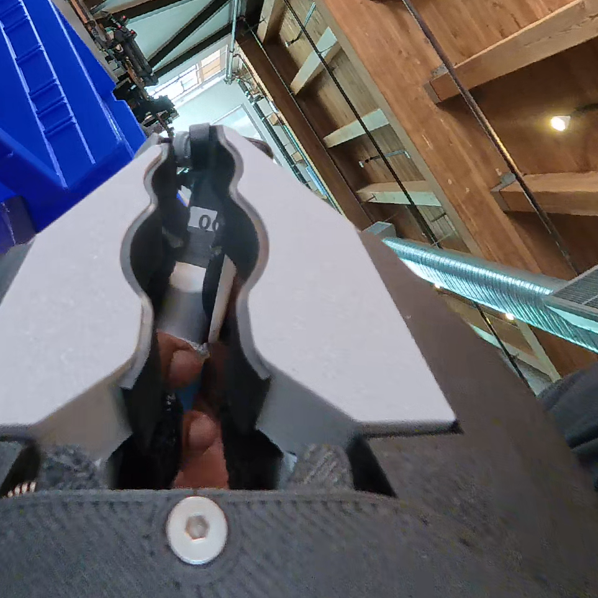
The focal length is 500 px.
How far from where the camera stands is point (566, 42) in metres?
3.118

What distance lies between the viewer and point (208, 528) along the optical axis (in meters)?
0.057

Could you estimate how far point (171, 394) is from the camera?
208mm

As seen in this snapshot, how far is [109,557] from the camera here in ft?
0.170

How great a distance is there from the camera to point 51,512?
53mm

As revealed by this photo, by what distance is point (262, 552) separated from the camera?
5.5 cm

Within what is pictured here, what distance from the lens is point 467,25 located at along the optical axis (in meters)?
4.172
